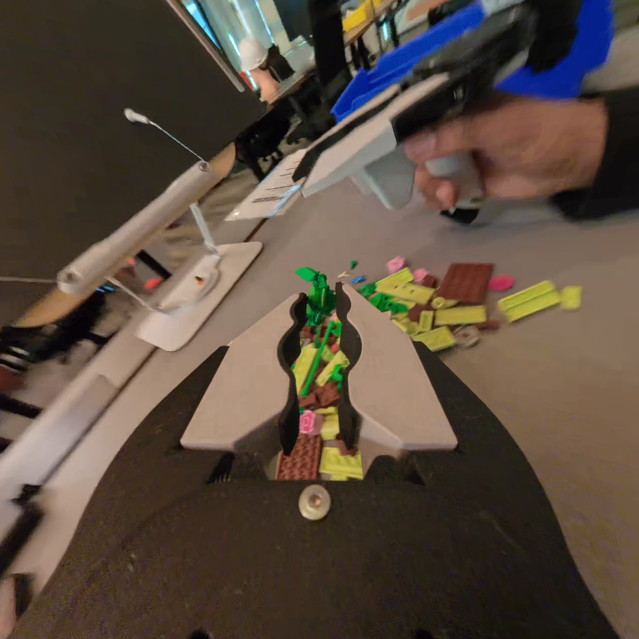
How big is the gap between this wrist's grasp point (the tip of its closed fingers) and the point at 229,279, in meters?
0.306

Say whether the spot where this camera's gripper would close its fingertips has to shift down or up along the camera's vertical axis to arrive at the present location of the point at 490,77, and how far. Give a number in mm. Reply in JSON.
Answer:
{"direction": "up", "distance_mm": 118}

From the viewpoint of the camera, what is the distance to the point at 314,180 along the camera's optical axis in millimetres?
176

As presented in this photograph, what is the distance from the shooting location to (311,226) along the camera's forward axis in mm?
418

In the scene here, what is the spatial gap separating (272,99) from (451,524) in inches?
102.64

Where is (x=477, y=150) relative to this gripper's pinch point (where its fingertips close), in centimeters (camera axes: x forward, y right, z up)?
(3.2, 10.9, 10.2)

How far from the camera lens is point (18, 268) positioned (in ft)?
0.851

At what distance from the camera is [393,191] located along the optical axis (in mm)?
191

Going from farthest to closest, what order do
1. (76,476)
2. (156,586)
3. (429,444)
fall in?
(76,476) > (429,444) > (156,586)

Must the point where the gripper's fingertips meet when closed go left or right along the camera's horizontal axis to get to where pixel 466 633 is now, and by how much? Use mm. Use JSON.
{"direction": "right", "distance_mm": 20}

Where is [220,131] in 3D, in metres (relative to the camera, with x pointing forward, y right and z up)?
(0.348, -0.128, 0.244)

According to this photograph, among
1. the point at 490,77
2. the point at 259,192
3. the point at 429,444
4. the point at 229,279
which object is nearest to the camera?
the point at 429,444

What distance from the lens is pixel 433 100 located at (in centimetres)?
14.7

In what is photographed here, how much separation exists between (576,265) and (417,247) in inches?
4.94

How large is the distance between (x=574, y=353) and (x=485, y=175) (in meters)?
0.144

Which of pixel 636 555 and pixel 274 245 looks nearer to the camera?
pixel 636 555

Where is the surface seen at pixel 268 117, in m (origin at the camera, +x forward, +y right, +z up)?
(2.304, -0.436, 1.732)

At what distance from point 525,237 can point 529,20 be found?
13.7 centimetres

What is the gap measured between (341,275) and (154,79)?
1.045 feet

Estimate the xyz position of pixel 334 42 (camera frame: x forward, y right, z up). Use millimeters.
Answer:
(1776, 103, 1838)

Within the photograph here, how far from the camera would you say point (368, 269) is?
11.51 inches

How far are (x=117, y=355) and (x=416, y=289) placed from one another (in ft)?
1.565

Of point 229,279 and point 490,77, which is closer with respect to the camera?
point 490,77

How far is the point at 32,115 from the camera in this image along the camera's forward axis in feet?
0.873

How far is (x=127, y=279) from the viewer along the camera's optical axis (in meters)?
3.215

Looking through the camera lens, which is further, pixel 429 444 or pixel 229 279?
pixel 229 279

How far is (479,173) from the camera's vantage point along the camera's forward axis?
21.0cm
